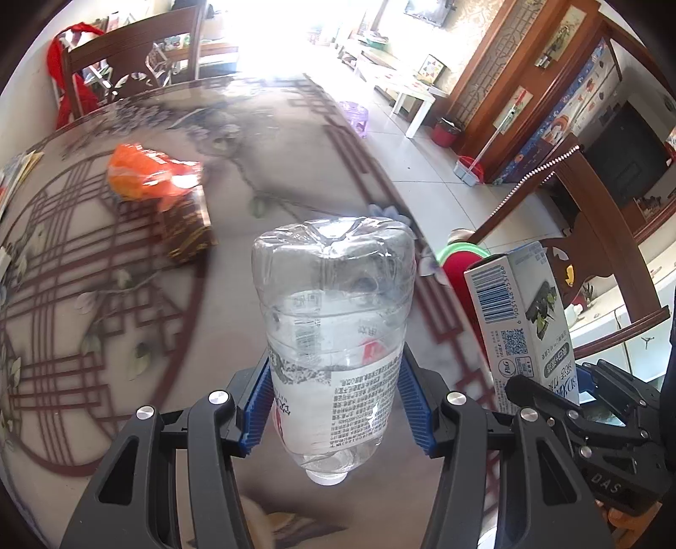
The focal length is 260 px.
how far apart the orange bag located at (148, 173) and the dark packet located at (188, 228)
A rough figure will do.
0.07 meters
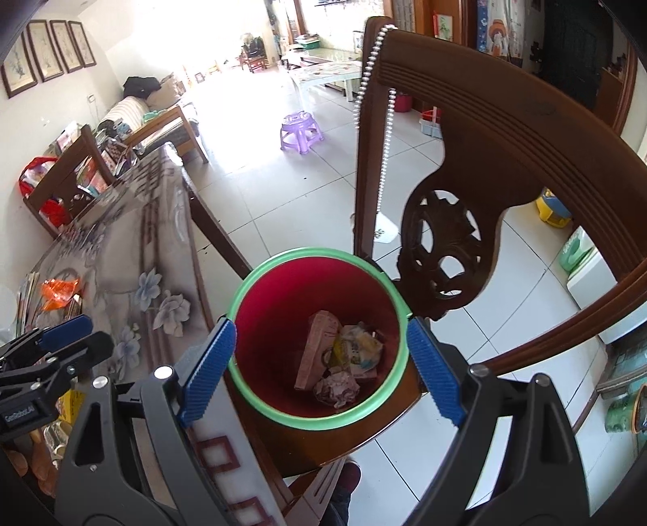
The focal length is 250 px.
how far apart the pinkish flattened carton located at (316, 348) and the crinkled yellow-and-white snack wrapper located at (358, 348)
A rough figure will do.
0.08 meters
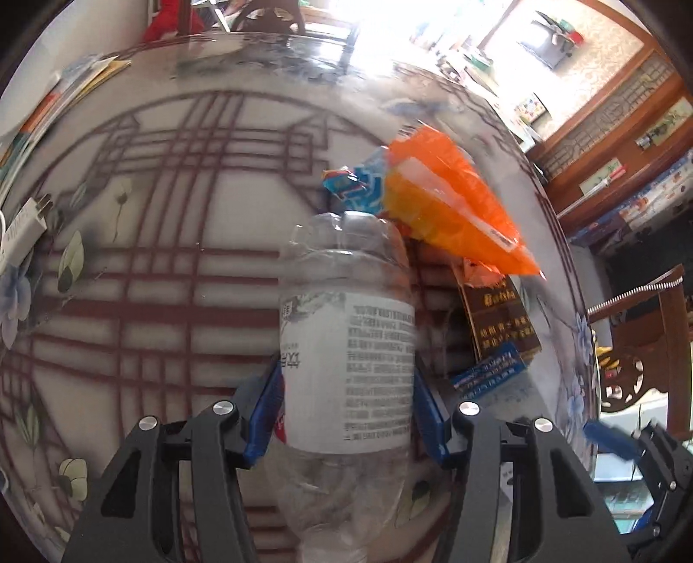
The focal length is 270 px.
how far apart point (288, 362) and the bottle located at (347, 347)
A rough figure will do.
0.02 meters
